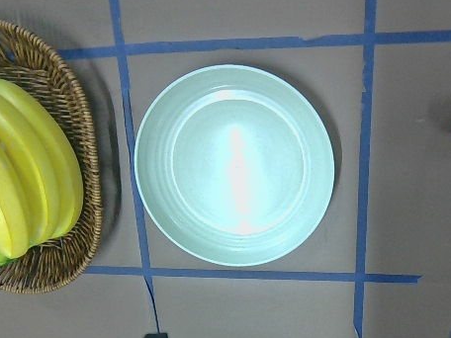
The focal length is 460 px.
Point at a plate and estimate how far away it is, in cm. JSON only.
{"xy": [234, 167], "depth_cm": 46.8}
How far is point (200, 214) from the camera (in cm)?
48.7
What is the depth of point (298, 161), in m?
0.455
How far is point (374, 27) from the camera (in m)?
0.414
